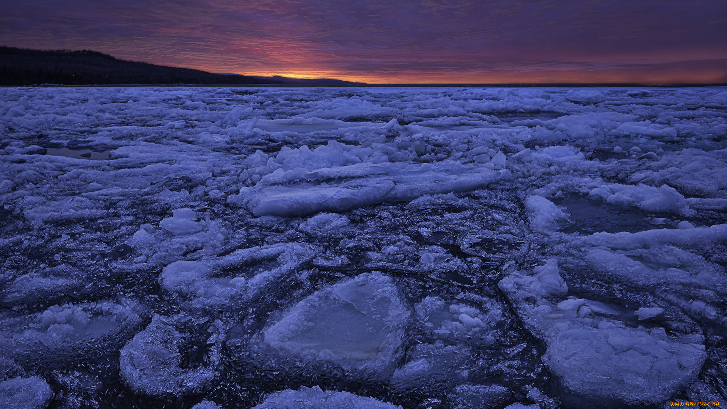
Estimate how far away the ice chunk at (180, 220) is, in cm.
253.7
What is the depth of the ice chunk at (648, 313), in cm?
166.2
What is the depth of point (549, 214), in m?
2.783
